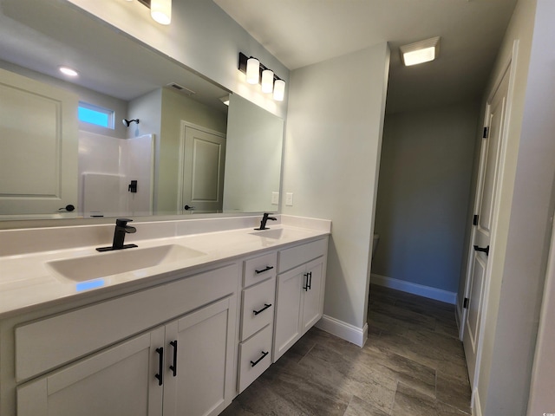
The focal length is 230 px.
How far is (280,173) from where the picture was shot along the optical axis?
2178 millimetres

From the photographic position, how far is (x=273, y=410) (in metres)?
1.21

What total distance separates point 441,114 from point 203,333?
3.24 meters

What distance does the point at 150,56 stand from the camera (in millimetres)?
1195

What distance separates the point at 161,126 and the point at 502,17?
6.95 ft

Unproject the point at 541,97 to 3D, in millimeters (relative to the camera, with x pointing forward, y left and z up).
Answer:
(918, -1068, 447)

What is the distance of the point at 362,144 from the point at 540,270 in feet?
3.94

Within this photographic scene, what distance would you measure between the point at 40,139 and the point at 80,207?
0.30m

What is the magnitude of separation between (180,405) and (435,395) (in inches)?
57.2

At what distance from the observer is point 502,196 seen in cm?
115

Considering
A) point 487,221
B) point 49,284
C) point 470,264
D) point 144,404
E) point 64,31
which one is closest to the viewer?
point 49,284

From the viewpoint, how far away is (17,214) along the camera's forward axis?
88 cm

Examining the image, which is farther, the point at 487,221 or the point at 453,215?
the point at 453,215

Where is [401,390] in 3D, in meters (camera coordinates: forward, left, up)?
(1.38, -0.76, -1.11)

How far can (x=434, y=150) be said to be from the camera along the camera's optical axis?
106 inches

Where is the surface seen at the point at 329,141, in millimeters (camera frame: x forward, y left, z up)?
(1926, -445, 563)

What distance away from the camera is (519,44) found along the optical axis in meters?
1.12

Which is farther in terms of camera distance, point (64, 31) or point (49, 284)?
point (64, 31)

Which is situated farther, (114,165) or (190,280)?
(114,165)

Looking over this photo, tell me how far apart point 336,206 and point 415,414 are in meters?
1.34

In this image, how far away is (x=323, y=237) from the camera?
1850 mm

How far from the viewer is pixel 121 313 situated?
0.69 meters

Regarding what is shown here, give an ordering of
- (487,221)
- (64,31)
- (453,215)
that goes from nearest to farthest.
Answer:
(64,31) < (487,221) < (453,215)
